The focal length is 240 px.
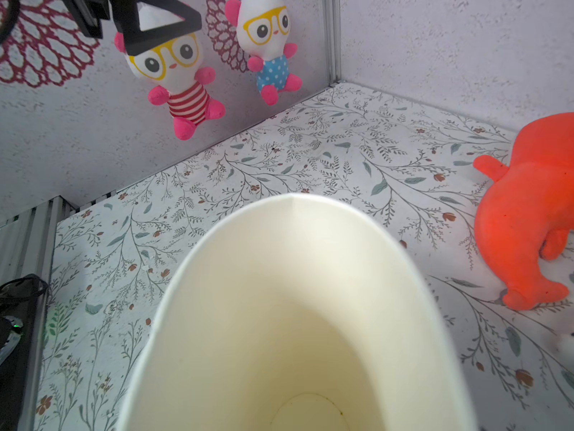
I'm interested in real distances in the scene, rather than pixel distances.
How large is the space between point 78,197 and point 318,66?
0.664m

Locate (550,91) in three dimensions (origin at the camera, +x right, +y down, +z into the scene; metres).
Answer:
(0.420, -0.184, 0.352)

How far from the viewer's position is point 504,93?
1.320 feet

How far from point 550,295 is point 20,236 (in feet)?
2.465

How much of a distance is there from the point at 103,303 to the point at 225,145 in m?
0.341

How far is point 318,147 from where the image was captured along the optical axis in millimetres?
462

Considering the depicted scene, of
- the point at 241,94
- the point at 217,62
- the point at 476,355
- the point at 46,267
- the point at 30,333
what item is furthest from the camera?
the point at 241,94

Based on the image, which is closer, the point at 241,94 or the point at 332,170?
the point at 332,170

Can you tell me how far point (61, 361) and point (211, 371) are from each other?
1.050 feet

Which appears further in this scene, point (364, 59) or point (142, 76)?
point (364, 59)

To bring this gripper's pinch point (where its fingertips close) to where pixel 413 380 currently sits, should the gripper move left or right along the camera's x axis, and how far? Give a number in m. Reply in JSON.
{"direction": "right", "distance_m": 0.028}

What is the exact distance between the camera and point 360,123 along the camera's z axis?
1.611ft

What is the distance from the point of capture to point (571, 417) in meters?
0.170

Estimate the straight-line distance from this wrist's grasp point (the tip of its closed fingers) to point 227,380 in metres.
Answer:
0.034

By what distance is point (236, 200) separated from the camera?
0.406 m

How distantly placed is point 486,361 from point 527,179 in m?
0.169

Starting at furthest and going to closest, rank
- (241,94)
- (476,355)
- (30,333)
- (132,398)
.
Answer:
1. (241,94)
2. (30,333)
3. (476,355)
4. (132,398)

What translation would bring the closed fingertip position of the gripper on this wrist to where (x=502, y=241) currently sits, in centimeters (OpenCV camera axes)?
(20.0, -2.6, 12.2)

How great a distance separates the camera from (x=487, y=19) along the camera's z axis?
14.76 inches

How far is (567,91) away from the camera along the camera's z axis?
33.7 centimetres

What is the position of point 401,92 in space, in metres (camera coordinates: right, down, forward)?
(0.282, -0.282, 0.567)

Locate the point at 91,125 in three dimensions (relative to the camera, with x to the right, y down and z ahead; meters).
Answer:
(-0.382, -0.165, 0.495)

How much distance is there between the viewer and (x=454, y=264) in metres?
0.258

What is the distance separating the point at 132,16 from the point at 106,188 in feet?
1.454

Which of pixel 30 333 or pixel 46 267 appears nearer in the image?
pixel 30 333

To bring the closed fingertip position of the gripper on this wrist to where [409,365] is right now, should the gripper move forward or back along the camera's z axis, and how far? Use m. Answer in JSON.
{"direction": "back", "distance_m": 0.030}

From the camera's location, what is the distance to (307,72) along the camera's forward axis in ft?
2.204
